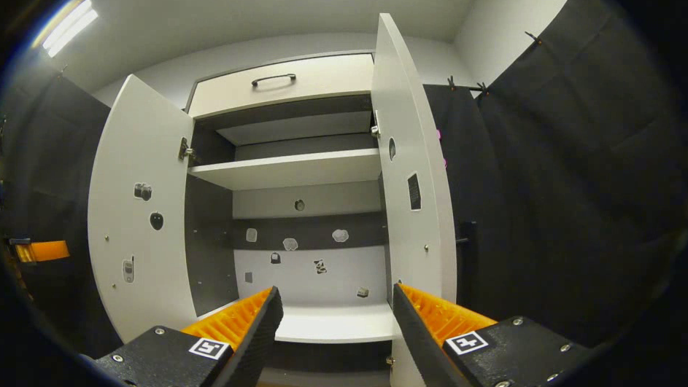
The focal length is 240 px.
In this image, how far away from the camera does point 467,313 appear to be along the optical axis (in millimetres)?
93

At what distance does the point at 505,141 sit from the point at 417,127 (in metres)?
1.178

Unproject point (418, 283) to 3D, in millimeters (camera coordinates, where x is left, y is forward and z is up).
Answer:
(-86, 243, -119)

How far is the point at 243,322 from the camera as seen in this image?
0.331 ft

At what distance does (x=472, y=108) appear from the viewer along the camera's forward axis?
118.8 cm

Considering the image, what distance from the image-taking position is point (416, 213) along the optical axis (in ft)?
0.837

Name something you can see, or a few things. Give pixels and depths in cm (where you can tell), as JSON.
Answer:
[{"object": "back panel", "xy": [302, 240], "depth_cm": 77.2}, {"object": "white shoe cabinet", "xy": [294, 169]}, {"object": "dark handle", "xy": [274, 76]}]

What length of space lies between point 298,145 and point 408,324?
757mm

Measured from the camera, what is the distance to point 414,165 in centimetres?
25.0

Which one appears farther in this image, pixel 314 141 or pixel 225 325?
pixel 314 141

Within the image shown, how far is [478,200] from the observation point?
106.6cm

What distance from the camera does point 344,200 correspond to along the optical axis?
794mm

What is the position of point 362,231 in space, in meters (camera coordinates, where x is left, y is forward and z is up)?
(-0.064, 0.774, -0.145)

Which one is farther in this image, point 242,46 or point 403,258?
point 242,46

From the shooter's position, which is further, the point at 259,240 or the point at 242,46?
the point at 242,46

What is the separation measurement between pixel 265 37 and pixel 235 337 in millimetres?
2842

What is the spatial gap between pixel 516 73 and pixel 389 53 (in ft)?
3.927

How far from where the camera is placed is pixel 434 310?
10.8 centimetres
